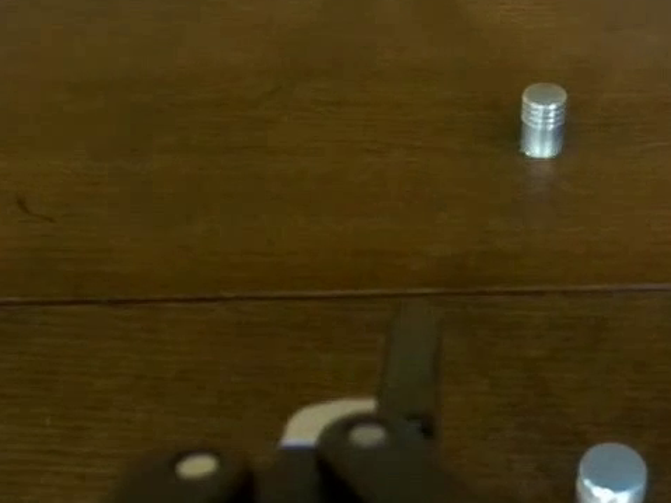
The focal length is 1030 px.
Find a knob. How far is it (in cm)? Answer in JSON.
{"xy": [544, 119], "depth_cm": 27.5}
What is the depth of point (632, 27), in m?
0.34
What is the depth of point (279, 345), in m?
0.23
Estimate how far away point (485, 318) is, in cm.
23.2
